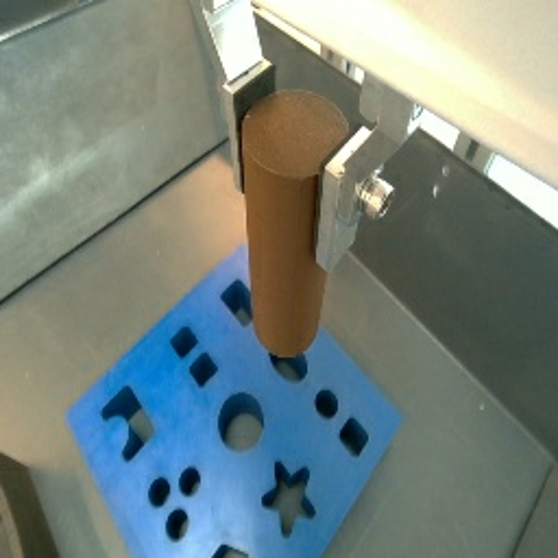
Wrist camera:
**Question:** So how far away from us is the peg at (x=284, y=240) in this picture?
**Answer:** 13.2cm

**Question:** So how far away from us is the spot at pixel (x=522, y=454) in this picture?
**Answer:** 35.5cm

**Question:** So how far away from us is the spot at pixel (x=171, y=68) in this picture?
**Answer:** 52.2cm

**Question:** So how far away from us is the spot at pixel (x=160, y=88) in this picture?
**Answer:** 51.4cm

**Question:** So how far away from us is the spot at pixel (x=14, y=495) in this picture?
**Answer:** 29.5cm

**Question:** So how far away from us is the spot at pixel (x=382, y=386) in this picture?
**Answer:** 38.7cm

